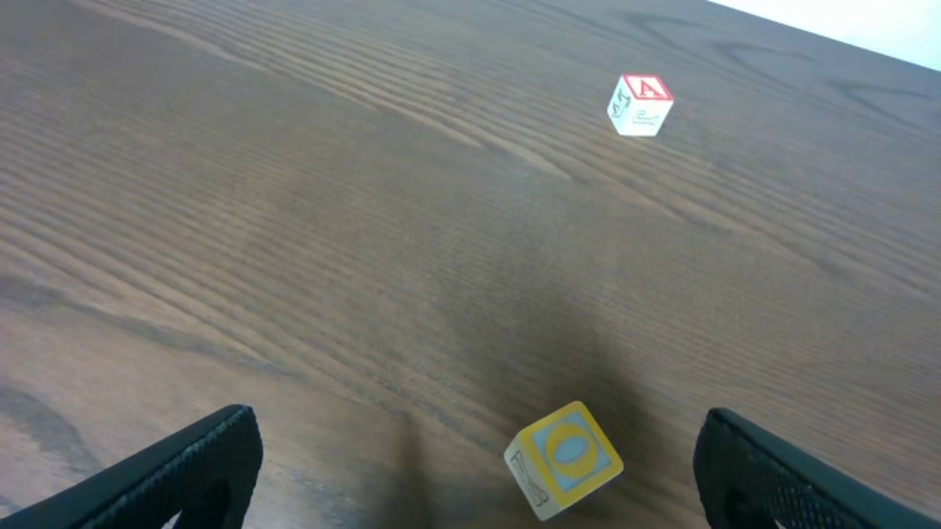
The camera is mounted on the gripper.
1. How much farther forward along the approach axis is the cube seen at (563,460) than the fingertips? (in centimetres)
To be level with the cube seen at (563,460), the gripper must still advance 5 cm.
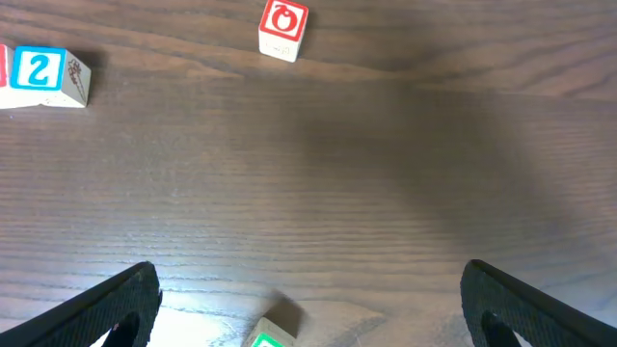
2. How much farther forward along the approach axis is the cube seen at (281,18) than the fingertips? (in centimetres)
To be level with the cube seen at (281,18), the gripper must still advance 17 cm.
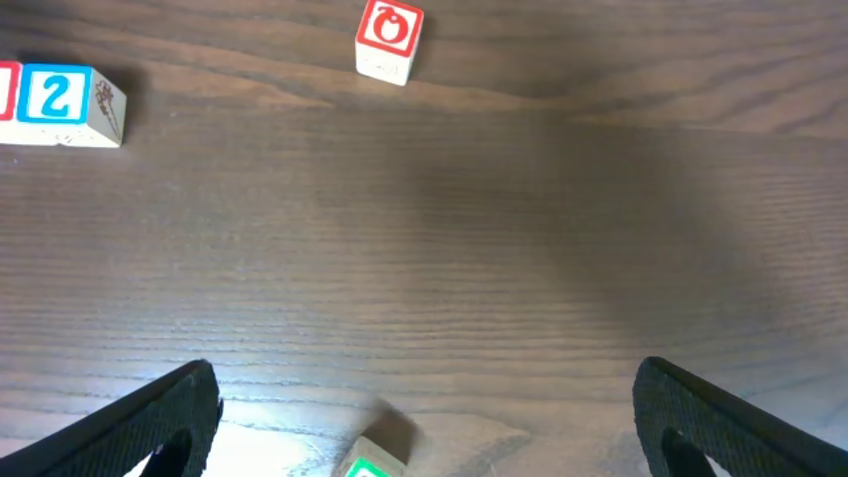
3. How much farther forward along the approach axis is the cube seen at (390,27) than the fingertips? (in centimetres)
To be level with the cube seen at (390,27), the gripper must still advance 17 cm.
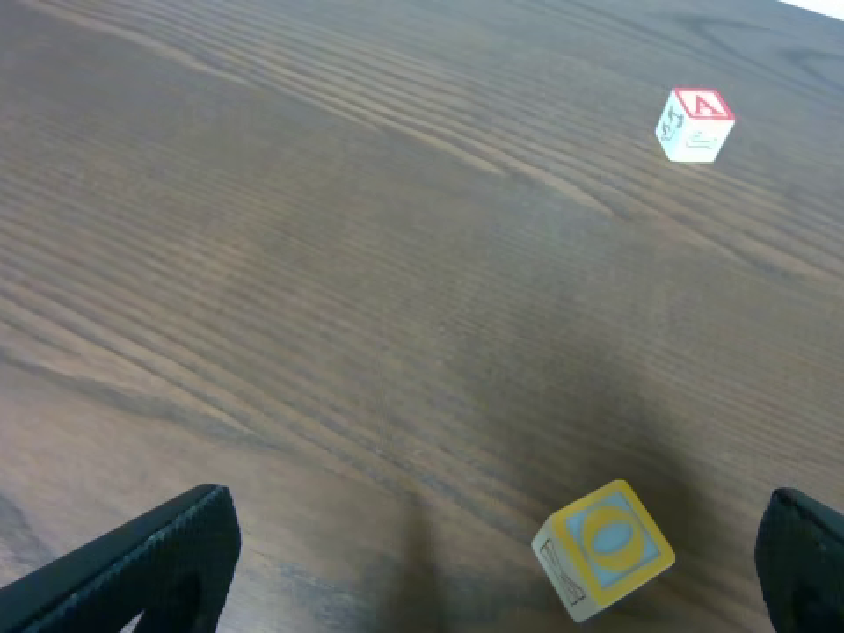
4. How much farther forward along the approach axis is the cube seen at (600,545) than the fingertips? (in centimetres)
To be level with the cube seen at (600,545), the gripper must still advance 5 cm.
